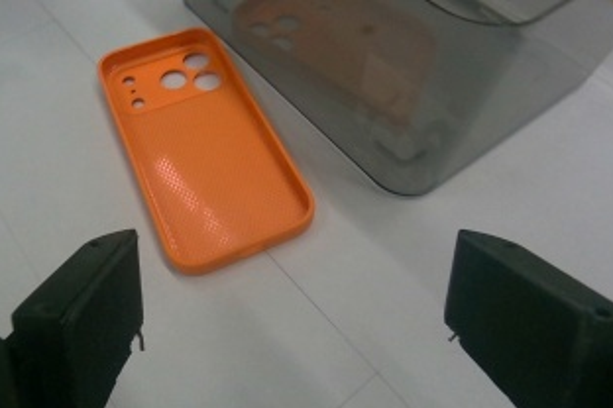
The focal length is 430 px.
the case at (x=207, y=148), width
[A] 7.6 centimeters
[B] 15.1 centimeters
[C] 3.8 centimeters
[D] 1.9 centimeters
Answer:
A
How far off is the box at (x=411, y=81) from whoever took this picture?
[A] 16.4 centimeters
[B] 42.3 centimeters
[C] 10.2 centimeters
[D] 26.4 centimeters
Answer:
A
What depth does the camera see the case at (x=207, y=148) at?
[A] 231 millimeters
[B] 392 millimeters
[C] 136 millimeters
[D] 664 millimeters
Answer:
A
